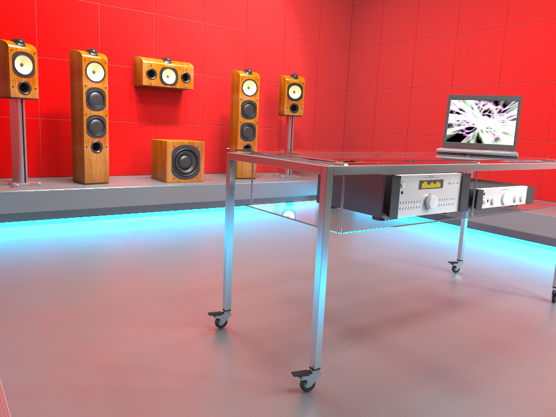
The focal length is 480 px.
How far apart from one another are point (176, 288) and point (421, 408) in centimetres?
128

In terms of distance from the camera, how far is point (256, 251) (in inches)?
118

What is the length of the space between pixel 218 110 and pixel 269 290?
3.10 meters

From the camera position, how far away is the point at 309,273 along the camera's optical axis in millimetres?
2598

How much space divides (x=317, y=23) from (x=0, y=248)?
4.18m

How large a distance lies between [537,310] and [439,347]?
734 mm

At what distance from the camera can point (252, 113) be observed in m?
4.63

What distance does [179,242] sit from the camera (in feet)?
10.3

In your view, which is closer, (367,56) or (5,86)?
(5,86)

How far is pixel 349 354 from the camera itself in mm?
1687

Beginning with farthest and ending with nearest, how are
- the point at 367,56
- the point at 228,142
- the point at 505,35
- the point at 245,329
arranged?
the point at 367,56
the point at 228,142
the point at 505,35
the point at 245,329

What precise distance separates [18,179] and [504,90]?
164 inches

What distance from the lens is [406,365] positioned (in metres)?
1.63

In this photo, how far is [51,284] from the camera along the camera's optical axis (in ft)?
7.37

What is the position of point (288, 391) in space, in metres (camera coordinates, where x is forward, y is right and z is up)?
(1.44, 0.03, -0.55)

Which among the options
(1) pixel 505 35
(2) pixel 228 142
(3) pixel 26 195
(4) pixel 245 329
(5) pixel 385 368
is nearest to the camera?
(5) pixel 385 368

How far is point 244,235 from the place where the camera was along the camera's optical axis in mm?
3429

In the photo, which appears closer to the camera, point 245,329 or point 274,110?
point 245,329

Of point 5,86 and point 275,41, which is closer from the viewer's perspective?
point 5,86

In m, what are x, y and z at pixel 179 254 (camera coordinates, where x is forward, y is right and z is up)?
(2.86, -0.58, -0.27)

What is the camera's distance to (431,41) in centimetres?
496

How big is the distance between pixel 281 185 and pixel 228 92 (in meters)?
1.21

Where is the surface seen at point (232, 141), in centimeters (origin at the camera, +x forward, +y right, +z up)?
(476, -45, 66)
